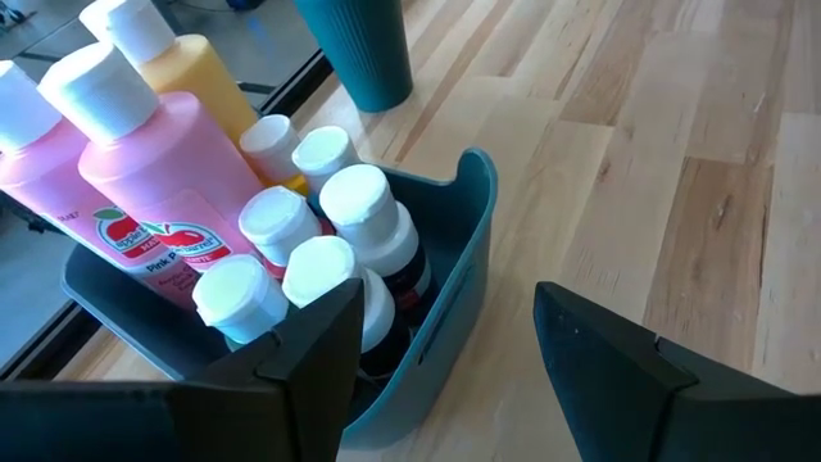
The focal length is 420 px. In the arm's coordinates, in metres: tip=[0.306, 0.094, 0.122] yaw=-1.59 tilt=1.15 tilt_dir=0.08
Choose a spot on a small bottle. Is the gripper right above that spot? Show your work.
Small bottle: at (240, 299)
Going straight down, the gripper lands at: (489, 447)
Error right in the image ≈ -0.072 m
Error up in the image ≈ 0.020 m
Image right, in the arm's axes = (cos(yaw), sin(yaw)) = (cos(-1.59), sin(-1.59)) = (-0.019, -1.000)
Image up, in the arm's axes = (-sin(yaw), cos(yaw)) = (1.000, -0.019)
Move = error right * image right + error up * image up = -0.072 * (-0.019, -1.000) + 0.020 * (1.000, -0.019) = (0.021, 0.072) m
Target = tip + move = (0.306, 0.094) + (0.021, 0.072) = (0.327, 0.166) m
Length of the move = sqrt(0.021^2 + 0.072^2) = 0.075 m
Lined up (within 0.02 m)? 0.075 >= 0.02, so no
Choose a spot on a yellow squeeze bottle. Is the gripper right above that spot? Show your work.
Yellow squeeze bottle: at (177, 63)
Going straight down, the gripper lands at: (489, 447)
Error right in the image ≈ -0.107 m
Error up in the image ≈ 0.117 m
Image right, in the arm's axes = (cos(yaw), sin(yaw)) = (cos(-1.59), sin(-1.59)) = (-0.019, -1.000)
Image up, in the arm's axes = (-sin(yaw), cos(yaw)) = (1.000, -0.019)
Move = error right * image right + error up * image up = -0.107 * (-0.019, -1.000) + 0.117 * (1.000, -0.019) = (0.119, 0.105) m
Target = tip + move = (0.306, 0.094) + (0.119, 0.105) = (0.425, 0.199) m
Length of the move = sqrt(0.119^2 + 0.105^2) = 0.159 m
Lined up (within 0.02 m)? 0.159 >= 0.02, so no
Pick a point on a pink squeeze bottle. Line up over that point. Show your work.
Pink squeeze bottle: at (163, 164)
Going straight down, the gripper lands at: (489, 447)
Error right in the image ≈ -0.093 m
Error up in the image ≈ 0.055 m
Image right, in the arm's axes = (cos(yaw), sin(yaw)) = (cos(-1.59), sin(-1.59)) = (-0.019, -1.000)
Image up, in the arm's axes = (-sin(yaw), cos(yaw)) = (1.000, -0.019)
Move = error right * image right + error up * image up = -0.093 * (-0.019, -1.000) + 0.055 * (1.000, -0.019) = (0.057, 0.092) m
Target = tip + move = (0.306, 0.094) + (0.057, 0.092) = (0.363, 0.186) m
Length of the move = sqrt(0.057^2 + 0.092^2) = 0.108 m
Lined up before the move (within 0.02 m)? 0.108 >= 0.02, so no
